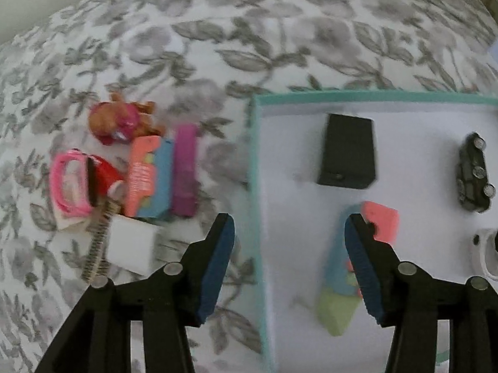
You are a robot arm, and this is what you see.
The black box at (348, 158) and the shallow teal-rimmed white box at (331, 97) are 5.6 centimetres apart.
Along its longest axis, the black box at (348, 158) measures 5.5 centimetres.
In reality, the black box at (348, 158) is 3.9 centimetres wide.
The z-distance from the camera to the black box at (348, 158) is 18.3 centimetres.
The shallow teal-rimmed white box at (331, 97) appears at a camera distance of 20.7 centimetres.
